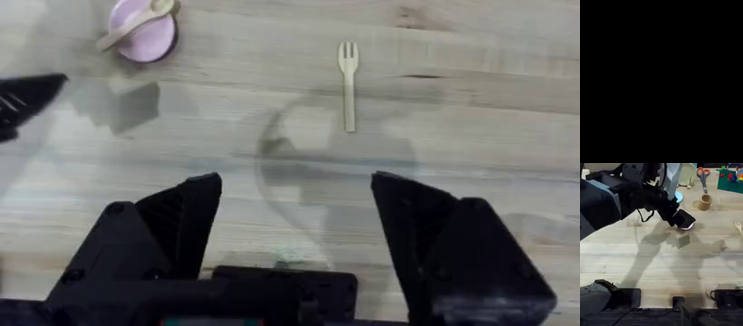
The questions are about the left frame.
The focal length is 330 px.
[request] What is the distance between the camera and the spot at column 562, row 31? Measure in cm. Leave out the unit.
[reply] 42.4
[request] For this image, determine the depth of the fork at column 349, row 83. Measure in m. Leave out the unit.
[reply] 0.425
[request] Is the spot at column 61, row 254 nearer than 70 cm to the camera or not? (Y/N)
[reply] Y.
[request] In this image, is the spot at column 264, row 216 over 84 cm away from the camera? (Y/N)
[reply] N.
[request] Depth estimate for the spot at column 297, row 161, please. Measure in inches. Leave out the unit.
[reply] 17.4
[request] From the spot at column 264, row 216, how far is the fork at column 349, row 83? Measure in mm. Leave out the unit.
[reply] 209
